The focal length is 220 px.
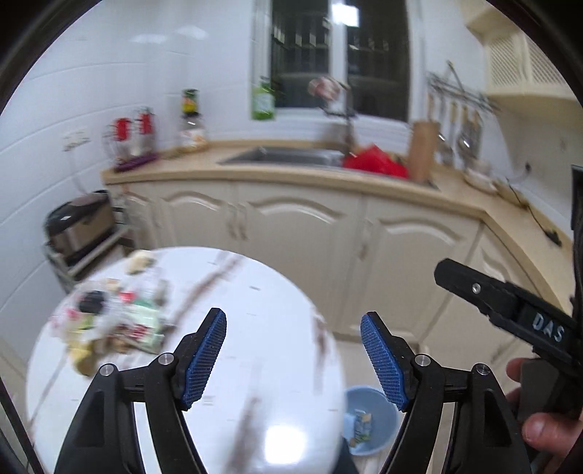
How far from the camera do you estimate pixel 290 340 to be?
0.27 meters

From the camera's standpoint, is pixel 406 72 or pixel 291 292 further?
pixel 406 72

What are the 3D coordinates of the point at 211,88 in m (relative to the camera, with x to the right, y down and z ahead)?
(-0.433, -0.916, 0.985)

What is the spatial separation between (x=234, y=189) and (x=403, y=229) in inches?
20.55

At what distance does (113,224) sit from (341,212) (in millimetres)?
874

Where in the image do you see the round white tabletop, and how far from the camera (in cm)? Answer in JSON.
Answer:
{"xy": [255, 292], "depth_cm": 34.5}

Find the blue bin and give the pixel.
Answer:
(379, 412)

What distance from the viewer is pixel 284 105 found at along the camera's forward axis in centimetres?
104.7

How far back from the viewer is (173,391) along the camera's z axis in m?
0.06

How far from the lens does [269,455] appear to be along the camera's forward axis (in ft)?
0.51

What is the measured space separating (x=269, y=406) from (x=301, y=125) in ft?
3.86

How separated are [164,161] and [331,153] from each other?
2.468 feet

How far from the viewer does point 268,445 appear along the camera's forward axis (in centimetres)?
16.6

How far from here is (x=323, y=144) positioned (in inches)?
41.61

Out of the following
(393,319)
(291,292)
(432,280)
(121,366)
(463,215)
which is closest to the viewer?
(121,366)

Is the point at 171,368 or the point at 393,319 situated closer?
the point at 171,368

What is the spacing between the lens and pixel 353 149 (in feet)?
3.39

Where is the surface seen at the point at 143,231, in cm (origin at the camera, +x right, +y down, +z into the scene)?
(-66.5, -11.2, 90.1)

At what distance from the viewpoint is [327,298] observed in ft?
2.77
